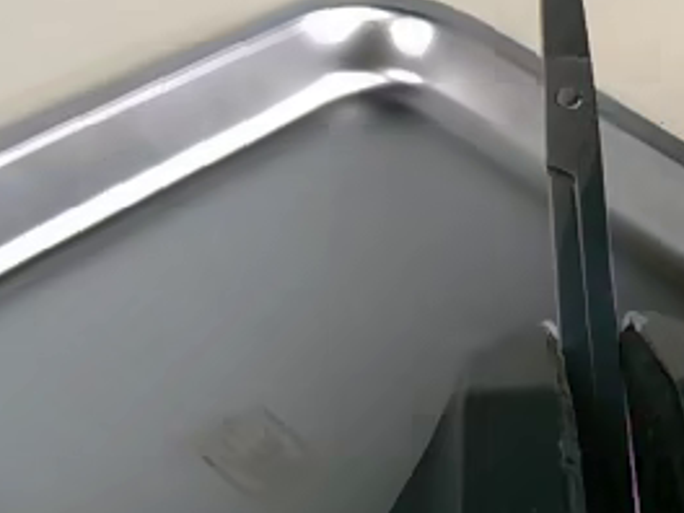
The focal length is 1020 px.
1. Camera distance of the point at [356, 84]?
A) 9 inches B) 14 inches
B
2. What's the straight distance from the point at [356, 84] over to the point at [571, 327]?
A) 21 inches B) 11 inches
B
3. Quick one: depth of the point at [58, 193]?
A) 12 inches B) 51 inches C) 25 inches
A
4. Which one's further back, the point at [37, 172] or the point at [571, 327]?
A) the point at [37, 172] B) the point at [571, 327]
A
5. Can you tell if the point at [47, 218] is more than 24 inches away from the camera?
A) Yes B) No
B
